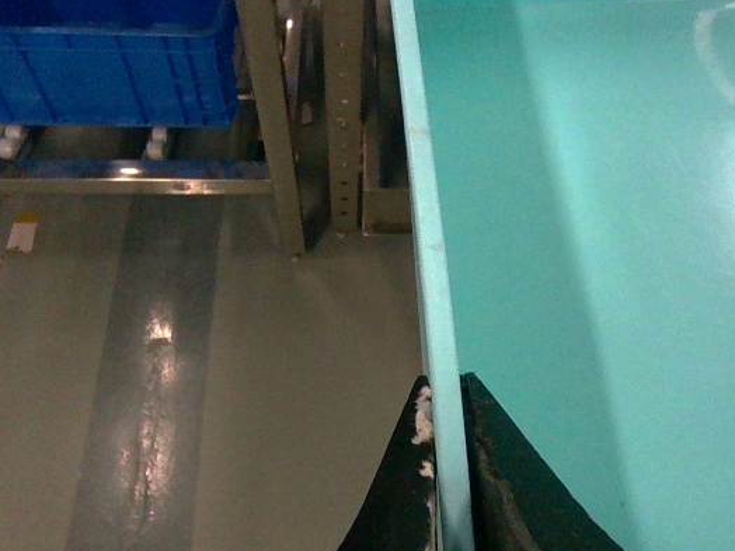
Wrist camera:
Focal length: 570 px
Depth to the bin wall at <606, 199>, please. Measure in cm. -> 18.5
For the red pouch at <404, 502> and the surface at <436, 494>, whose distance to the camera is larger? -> Can't see any red pouch
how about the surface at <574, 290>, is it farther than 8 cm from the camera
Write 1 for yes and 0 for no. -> 1
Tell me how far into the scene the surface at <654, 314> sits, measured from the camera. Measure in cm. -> 17.3
